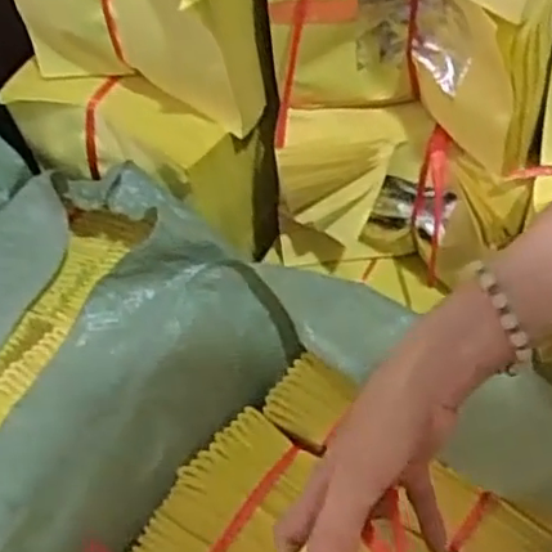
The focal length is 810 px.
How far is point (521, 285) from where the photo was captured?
0.400 meters

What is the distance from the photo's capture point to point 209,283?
613 millimetres

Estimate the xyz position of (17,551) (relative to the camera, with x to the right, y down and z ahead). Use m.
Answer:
(-0.162, 0.172, 0.520)

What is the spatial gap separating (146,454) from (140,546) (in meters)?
0.060

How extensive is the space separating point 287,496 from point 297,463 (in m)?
0.025

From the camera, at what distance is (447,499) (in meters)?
0.565

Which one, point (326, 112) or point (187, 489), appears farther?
point (326, 112)

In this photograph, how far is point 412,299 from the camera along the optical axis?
78.7 centimetres

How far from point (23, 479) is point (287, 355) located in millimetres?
210

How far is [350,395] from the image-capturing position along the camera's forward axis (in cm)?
63.5

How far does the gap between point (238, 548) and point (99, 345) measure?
197 mm

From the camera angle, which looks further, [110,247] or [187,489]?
[110,247]

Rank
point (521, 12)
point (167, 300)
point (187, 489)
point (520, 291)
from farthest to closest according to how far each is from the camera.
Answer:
point (167, 300) > point (187, 489) > point (521, 12) > point (520, 291)

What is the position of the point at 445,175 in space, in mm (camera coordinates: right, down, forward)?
(141, -84, 675)

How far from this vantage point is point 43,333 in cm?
66.6

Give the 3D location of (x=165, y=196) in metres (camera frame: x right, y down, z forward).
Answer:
(-0.094, -0.068, 0.687)

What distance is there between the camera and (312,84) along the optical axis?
66.6 centimetres

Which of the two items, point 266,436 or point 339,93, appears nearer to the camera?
point 266,436

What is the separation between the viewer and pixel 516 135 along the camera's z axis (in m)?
0.578

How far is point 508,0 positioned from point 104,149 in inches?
16.01

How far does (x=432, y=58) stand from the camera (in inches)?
24.47

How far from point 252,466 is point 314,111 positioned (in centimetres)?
29.9

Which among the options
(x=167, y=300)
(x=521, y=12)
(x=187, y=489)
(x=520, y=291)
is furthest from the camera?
(x=167, y=300)
